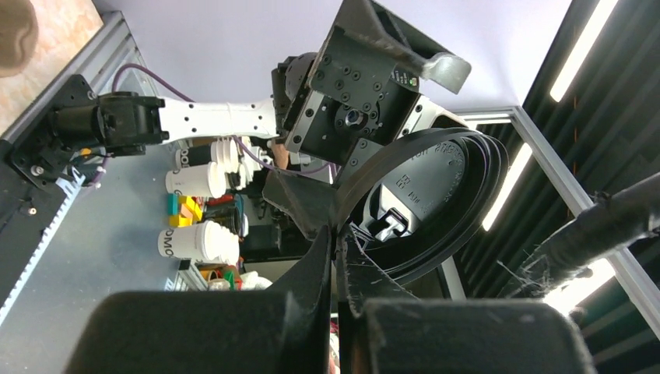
Query: In this picture, how far from the camera is pixel (226,46)?
(1) 0.742 m
(2) 1.606 m
(3) 0.343 m
(4) 3.477 m
Result: (1)
Query: What's the depth of pixel (50,175) in this frame?
(1) 0.460 m
(2) 0.658 m
Result: (1)
Query: How far into the scene is pixel (559,142), counting from the camera?
(1) 2.772 m
(2) 1.159 m
(3) 4.287 m
(4) 1.792 m
Result: (1)
Query: What's the distance to pixel (312,59) from the camera position?
(1) 0.170 m
(2) 0.291 m
Result: (2)
Query: Say which is nearer to the lens: pixel (549,100) or pixel (194,229).
(1) pixel (549,100)
(2) pixel (194,229)
Result: (2)
Query: What's the distance from my viewpoint to pixel (123,29)?
(1) 0.463 m
(2) 0.676 m
Result: (2)
